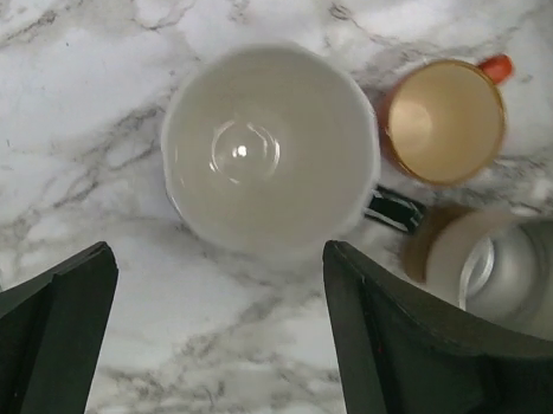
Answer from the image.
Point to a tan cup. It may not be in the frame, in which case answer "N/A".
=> (527, 277)
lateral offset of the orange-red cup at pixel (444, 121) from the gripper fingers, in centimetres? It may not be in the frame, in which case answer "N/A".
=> 12.8 right
